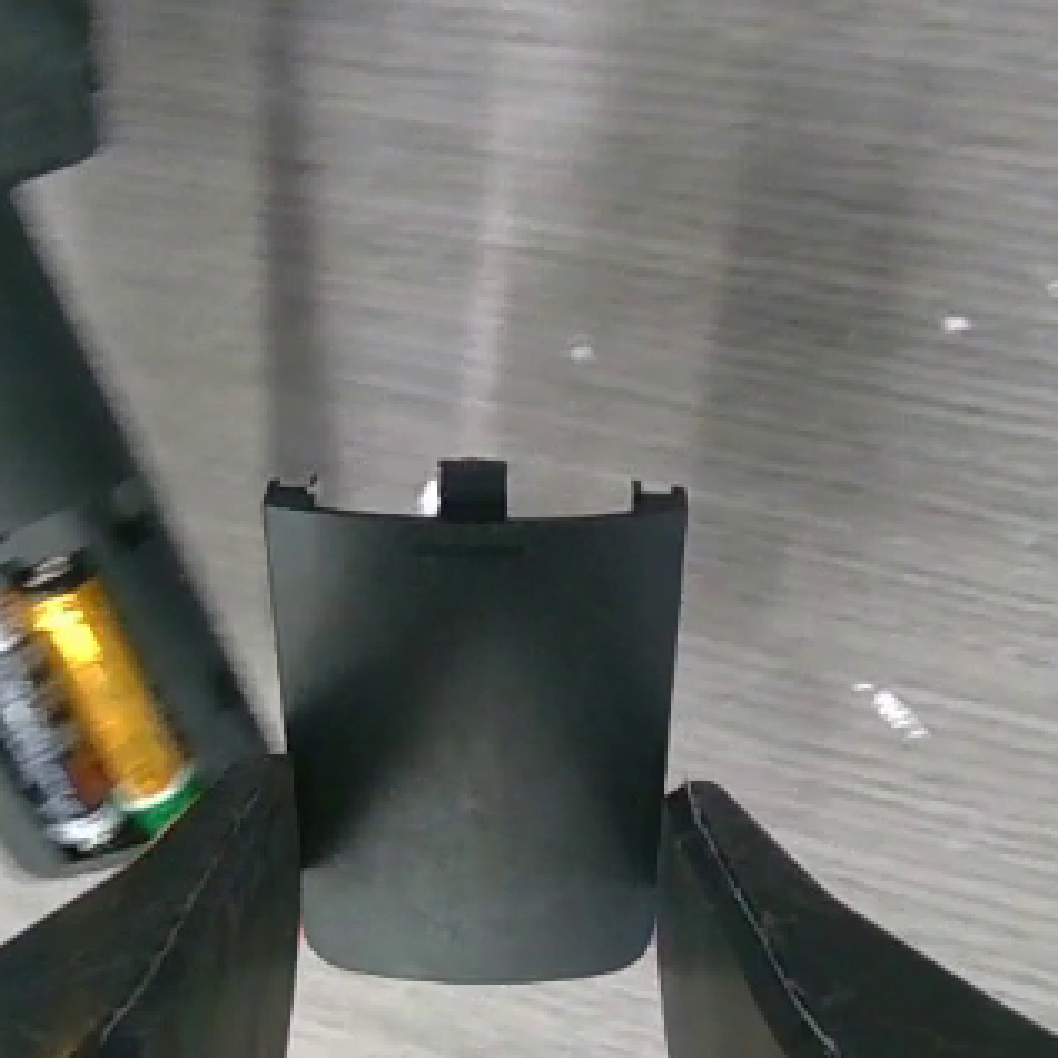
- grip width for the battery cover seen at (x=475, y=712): 37 mm
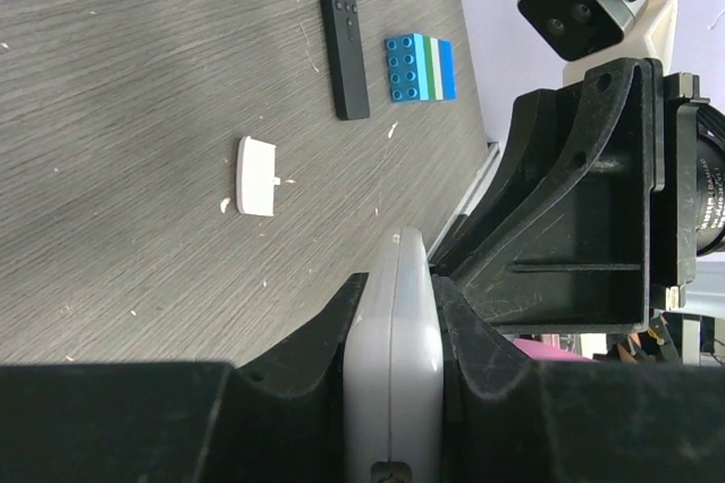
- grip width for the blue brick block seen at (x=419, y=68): 65 mm
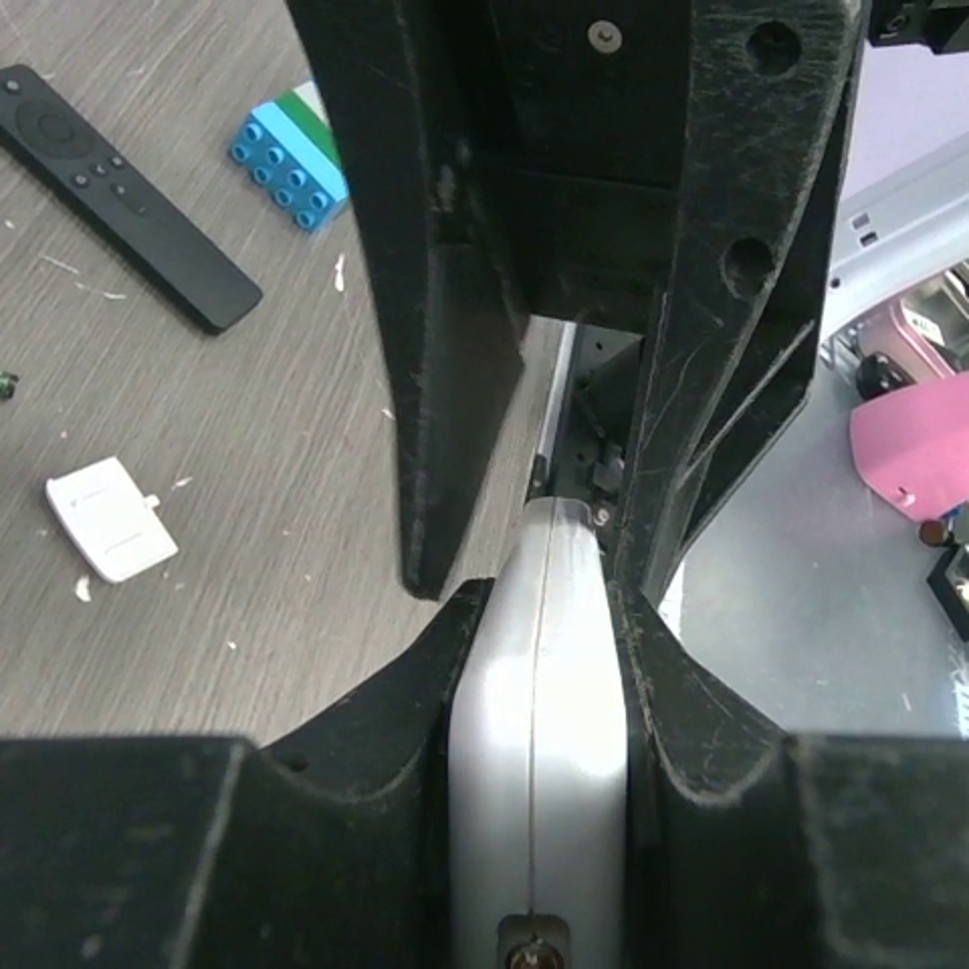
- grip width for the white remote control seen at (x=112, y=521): 35 mm
